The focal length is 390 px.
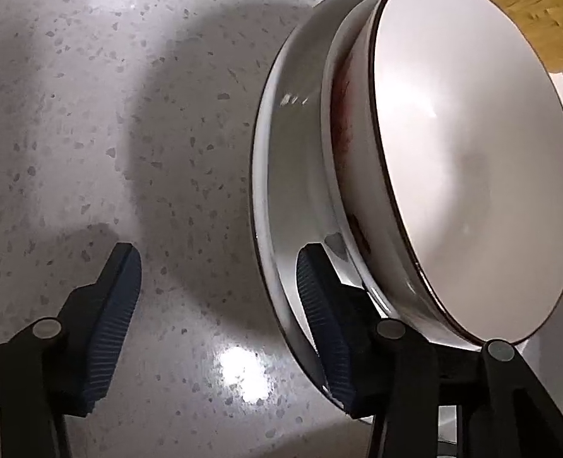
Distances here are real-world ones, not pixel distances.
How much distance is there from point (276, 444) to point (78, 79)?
0.616 ft

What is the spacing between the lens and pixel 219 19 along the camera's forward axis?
16.8 centimetres

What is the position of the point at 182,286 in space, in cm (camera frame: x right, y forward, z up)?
(-3.9, 15.4, -2.4)

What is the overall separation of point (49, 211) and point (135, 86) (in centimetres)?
6.5

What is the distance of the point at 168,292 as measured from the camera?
15.1 cm

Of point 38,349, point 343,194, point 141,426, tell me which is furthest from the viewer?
point 141,426

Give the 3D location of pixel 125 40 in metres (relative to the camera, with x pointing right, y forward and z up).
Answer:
(-0.068, 0.147, 0.082)

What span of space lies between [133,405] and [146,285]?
0.052 m

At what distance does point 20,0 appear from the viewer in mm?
125

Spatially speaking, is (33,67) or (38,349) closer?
(38,349)

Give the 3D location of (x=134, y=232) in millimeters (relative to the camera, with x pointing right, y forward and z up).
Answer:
(-58, 147, -2)

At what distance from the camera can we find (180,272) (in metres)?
0.154

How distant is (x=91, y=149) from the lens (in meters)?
0.140

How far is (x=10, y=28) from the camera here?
4.87 inches

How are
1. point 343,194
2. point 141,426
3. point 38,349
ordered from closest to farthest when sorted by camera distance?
point 38,349 < point 343,194 < point 141,426

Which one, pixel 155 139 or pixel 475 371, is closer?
pixel 475 371

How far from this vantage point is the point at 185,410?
0.495 ft

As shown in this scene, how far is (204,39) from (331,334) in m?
0.142

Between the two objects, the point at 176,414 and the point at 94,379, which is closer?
the point at 94,379

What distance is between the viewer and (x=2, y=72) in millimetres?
123

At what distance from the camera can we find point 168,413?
14.8 centimetres

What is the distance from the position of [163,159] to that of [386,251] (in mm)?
98

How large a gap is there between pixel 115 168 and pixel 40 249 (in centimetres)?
4.5
